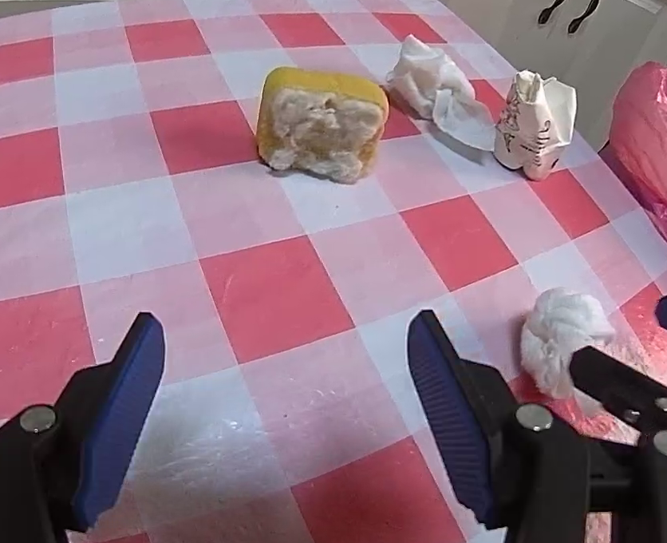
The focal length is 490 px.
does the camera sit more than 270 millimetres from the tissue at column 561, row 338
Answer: nope
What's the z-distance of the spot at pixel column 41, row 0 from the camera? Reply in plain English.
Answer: It's roughly 496 millimetres from the lens.
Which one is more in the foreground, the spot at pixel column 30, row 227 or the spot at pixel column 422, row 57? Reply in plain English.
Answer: The closer one is the spot at pixel column 30, row 227.
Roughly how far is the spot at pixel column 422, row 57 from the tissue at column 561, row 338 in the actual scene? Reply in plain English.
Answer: The distance is about 199 millimetres.
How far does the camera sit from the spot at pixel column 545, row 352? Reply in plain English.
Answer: Its depth is about 216 millimetres.
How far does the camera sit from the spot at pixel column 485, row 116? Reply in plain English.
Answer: I'd say 312 millimetres.
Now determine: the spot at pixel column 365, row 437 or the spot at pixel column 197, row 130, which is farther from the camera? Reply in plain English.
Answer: the spot at pixel column 197, row 130
